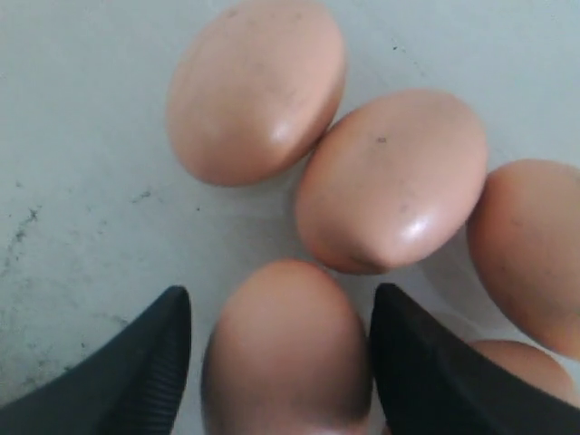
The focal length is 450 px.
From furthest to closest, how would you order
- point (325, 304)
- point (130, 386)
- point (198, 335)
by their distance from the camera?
point (198, 335), point (325, 304), point (130, 386)

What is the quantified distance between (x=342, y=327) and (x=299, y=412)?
0.02 metres

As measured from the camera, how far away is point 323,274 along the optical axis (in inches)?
4.34

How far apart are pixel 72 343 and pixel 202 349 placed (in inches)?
1.48

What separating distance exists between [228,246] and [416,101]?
70mm

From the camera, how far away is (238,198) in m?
0.14

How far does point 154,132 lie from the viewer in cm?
14.2

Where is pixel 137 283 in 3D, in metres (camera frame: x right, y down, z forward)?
(-0.046, 0.026, 0.136)

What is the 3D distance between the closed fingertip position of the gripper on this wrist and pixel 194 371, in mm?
37

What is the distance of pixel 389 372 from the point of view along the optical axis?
10.4cm

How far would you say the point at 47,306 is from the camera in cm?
13.3

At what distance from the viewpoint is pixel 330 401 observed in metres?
0.09

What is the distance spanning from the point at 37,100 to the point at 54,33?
0.02 m

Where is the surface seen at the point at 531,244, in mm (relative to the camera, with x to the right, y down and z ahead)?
(60, 11, 111)

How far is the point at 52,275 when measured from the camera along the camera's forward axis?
0.440ft

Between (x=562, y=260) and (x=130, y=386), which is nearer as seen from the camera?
(x=130, y=386)

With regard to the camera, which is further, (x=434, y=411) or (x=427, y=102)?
(x=427, y=102)

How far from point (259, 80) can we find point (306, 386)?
0.07 metres

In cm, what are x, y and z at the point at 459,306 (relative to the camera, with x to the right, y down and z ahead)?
(5.5, 3.5, 14.5)

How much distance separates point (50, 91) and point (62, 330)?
7.3cm

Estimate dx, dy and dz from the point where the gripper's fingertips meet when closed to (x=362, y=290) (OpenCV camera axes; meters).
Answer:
(0.024, -0.002, 0.023)

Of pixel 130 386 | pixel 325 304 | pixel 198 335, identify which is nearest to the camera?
pixel 130 386

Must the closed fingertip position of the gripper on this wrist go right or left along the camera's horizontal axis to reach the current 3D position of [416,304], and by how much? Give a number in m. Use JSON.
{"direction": "right", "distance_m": 0.030}

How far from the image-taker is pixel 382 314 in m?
0.11

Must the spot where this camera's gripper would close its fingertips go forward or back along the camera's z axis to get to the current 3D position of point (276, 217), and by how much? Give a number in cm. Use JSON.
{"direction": "forward", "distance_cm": 2.3}

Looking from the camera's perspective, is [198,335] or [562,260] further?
[198,335]

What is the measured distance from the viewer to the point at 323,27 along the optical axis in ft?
0.36
